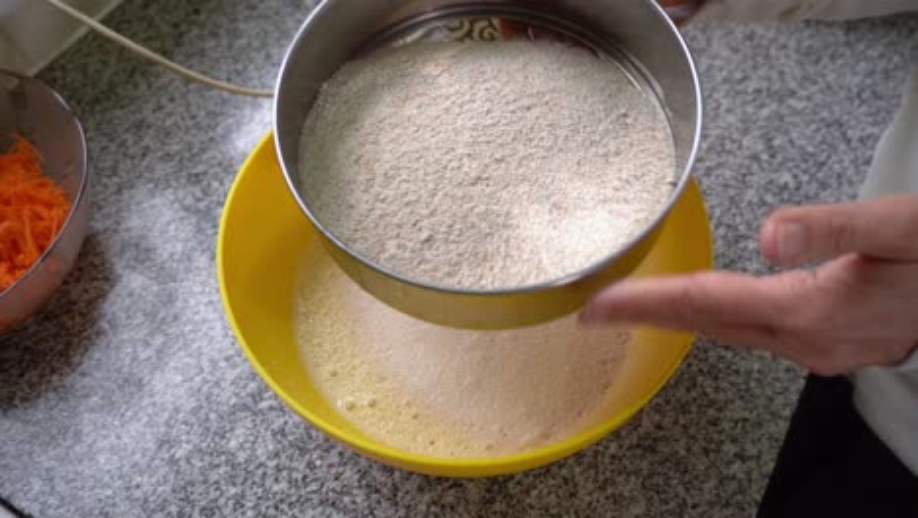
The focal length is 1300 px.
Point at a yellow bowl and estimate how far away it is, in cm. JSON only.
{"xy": [273, 344], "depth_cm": 68.1}
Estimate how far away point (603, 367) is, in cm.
68.4
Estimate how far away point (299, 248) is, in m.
0.74
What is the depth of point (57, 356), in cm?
75.3
